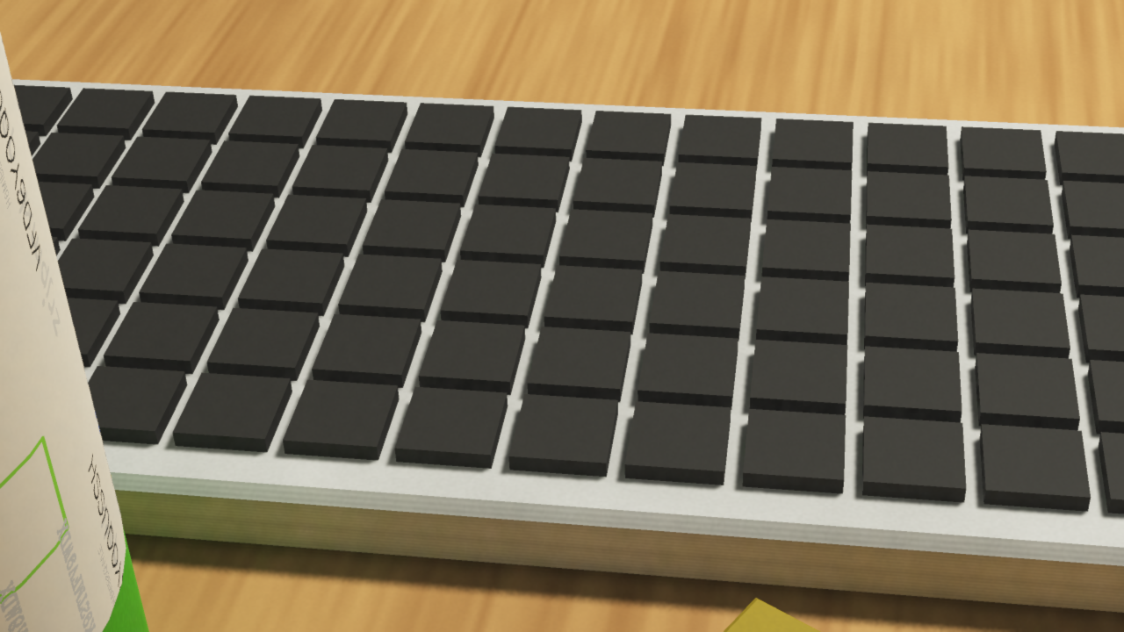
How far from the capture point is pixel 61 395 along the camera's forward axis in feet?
0.70

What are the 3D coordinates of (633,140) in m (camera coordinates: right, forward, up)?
(0.015, 0.366, 0.036)

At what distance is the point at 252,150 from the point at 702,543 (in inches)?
5.56

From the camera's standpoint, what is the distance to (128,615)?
0.786ft

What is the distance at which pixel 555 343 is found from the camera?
0.31m

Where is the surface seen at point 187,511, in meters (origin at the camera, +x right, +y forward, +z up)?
(-0.062, 0.294, -0.032)

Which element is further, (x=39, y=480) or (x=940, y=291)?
(x=940, y=291)

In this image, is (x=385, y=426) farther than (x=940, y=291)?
No

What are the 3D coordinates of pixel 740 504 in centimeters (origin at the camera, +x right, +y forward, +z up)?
(2.8, 28.2, -3.0)

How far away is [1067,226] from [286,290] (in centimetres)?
14.8

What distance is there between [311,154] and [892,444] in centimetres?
14.2

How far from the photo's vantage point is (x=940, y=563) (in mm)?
276

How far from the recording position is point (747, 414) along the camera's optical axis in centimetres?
30.0

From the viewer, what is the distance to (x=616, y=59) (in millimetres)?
429

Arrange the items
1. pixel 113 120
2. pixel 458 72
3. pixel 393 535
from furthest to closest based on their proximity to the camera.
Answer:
pixel 458 72 > pixel 113 120 > pixel 393 535

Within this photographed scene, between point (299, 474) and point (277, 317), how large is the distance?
40 millimetres

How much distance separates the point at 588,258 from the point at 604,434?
0.166ft

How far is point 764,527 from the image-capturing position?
0.28 m

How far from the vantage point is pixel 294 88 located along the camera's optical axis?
423mm

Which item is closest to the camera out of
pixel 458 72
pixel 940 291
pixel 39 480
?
pixel 39 480

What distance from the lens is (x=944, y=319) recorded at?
31.4 cm

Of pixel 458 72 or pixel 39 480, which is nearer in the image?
pixel 39 480

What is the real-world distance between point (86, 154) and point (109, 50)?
8.1 centimetres
